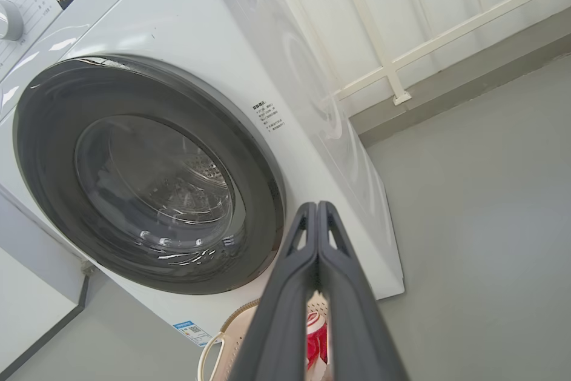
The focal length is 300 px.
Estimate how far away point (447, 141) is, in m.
1.040
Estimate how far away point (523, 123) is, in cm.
88.5
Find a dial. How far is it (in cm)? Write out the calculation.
Position in the image: (2, 18)
Endpoints: (3, 0), (3, 39)
Apparent span = 39 - 0 = 39 px
True span ≈ 5.4 cm
Distance = focal length × true span / apparent span = 300 × 5.4 / 39 = 41.5 cm
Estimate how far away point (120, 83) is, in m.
0.405
